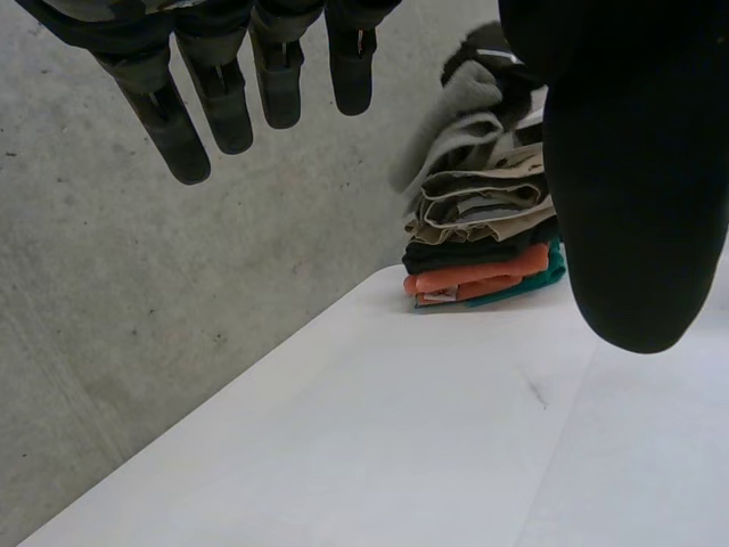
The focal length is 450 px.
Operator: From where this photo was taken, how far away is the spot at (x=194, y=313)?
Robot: 71.8 centimeters.
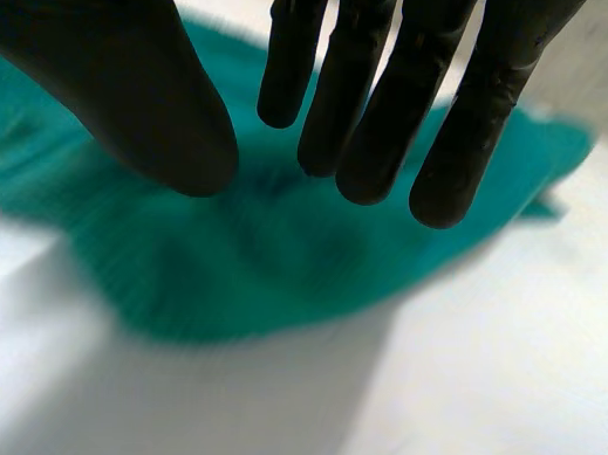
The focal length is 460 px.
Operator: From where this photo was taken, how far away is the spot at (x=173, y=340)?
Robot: 15.3 centimeters.
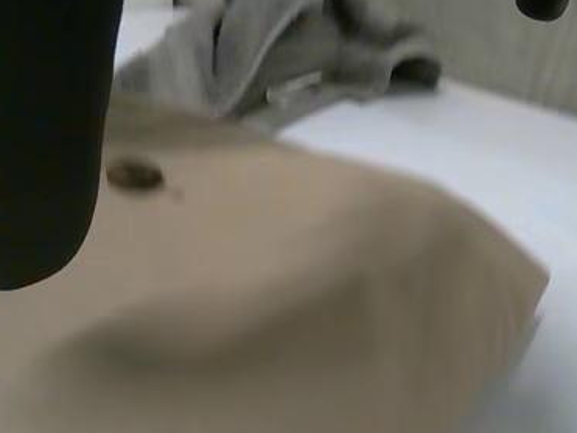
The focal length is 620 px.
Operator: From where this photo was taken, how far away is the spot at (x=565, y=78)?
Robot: 58.9 centimeters.
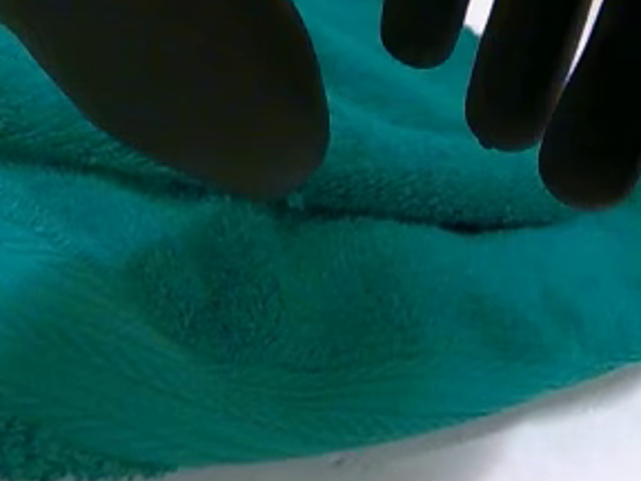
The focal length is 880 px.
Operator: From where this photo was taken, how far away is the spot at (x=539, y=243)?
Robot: 28.7 centimeters.
